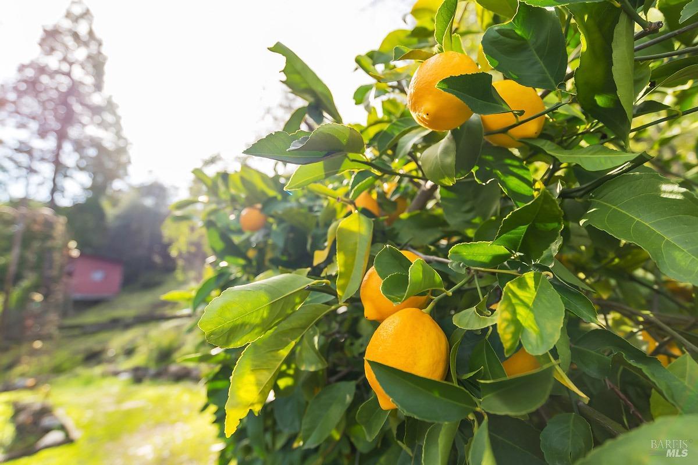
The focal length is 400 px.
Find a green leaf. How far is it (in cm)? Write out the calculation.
Location: (264, 364)
Edge pixels: (225, 435), (309, 305)
Size in the image = √((309 - 225)² + (435 - 305)²) = 155 px
Real size ≈ 13.1 cm
Distance from the camera = focal length × real size / size in the image = 400 × 13.1 / 155 = 33.8 cm
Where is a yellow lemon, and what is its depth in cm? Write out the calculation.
Location: (407, 349)
Edge pixels: (369, 381), (437, 324)
Size in the image = √((437 - 369)² + (381 - 324)²) = 89 px
Real size ≈ 6.7 cm
Distance from the camera = focal length × real size / size in the image = 400 × 6.7 / 89 = 30.1 cm
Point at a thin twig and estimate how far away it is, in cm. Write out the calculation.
Location: (625, 400)
Edge pixels: (606, 378), (644, 422)
Size in the image = √((644 - 606)² + (422 - 378)²) = 58 px
Real size ≈ 4.9 cm
Distance from the camera = focal length × real size / size in the image = 400 × 4.9 / 58 = 33.8 cm
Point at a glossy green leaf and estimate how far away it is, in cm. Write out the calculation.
Location: (599, 66)
Edge pixels: (590, 3), (621, 140)
Size in the image = √((621 - 590)² + (140 - 3)²) = 140 px
Real size ≈ 10.3 cm
Distance from the camera = focal length × real size / size in the image = 400 × 10.3 / 140 = 29.4 cm
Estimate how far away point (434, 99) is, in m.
0.328
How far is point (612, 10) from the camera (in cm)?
28.6
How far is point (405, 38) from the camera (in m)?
0.503
